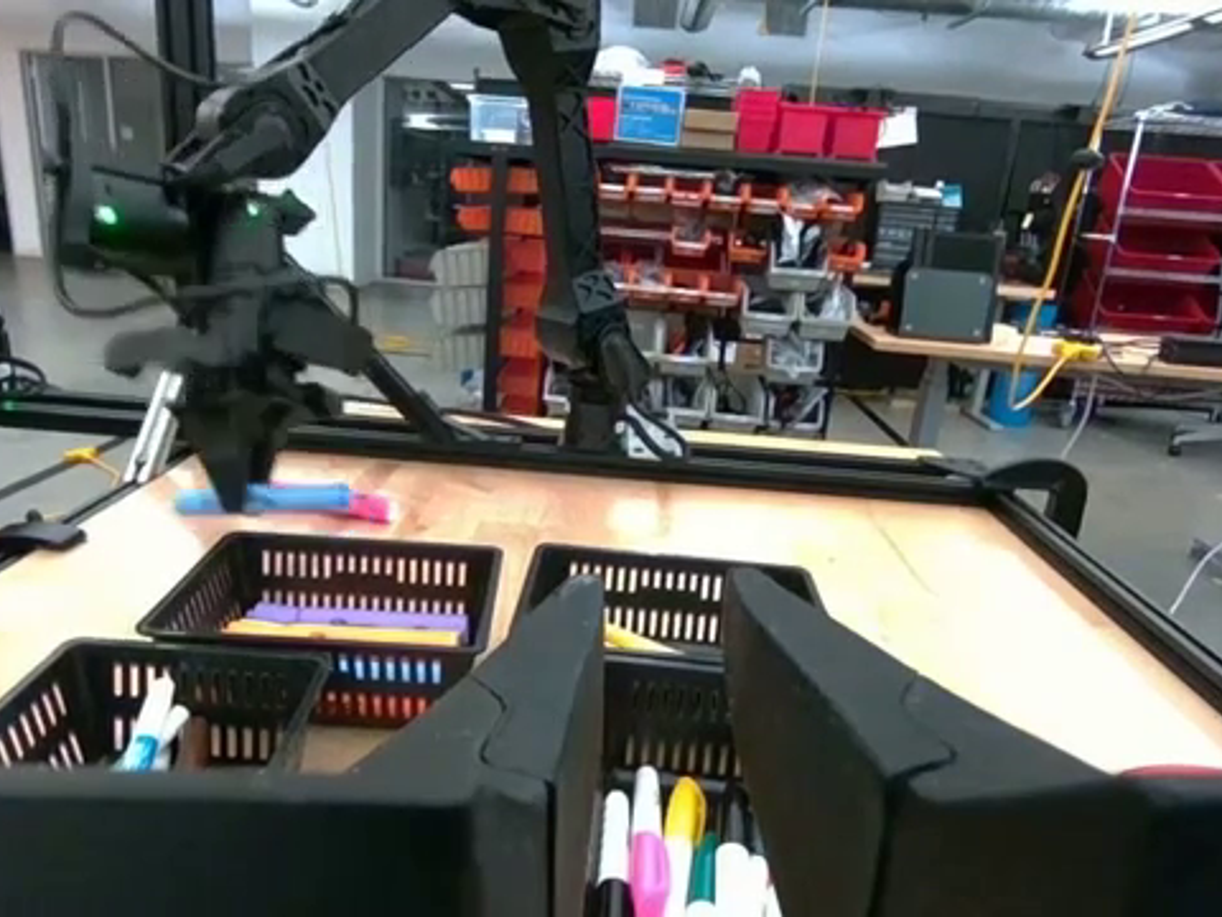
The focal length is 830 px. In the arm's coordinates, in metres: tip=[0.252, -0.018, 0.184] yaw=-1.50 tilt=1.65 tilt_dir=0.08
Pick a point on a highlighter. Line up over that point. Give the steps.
Highlighter: pixel (650, 862)
Spot straight below the gripper: below the picture
Offset right in the picture ≈ 0.028 m
Offset up in the picture ≈ 0.147 m
Picture right, in the arm's axes = (cos(yaw), sin(yaw)) = (cos(-1.50), sin(-1.50)) = (0.071, -0.997)
Picture up, in the arm's axes = (-sin(yaw), cos(yaw)) = (0.997, 0.071)
Move = offset right × picture right + offset up × picture up = 0.028 × (0.071, -0.997) + 0.147 × (0.997, 0.071) = (0.149, -0.017) m
Goal = tip + move = (0.252, -0.018) + (0.149, -0.017) = (0.401, -0.035) m
Distance to move = √(0.149² + (-0.017)²) = 0.150 m
Lined up before moving (within 0.02 m)? 0.150 ≥ 0.02, so no
